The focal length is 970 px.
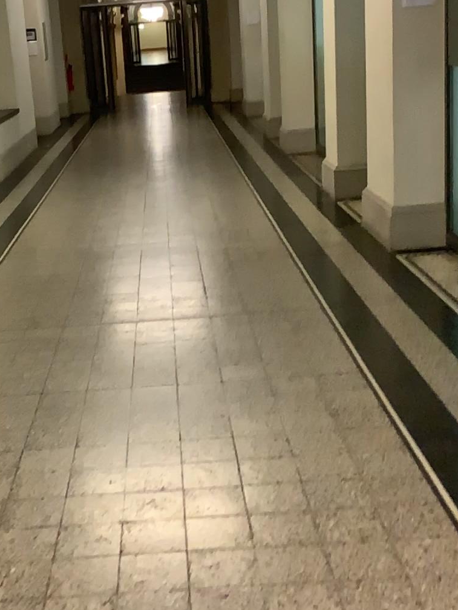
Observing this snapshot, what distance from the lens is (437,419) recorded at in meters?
3.78

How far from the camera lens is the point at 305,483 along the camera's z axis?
130 inches

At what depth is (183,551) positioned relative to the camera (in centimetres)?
292

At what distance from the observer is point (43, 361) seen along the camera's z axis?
4638 millimetres

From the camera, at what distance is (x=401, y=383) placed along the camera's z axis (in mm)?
4141

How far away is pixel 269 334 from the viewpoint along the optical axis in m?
4.85

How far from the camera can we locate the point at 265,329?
492 centimetres

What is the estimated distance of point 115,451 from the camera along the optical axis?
3622 mm
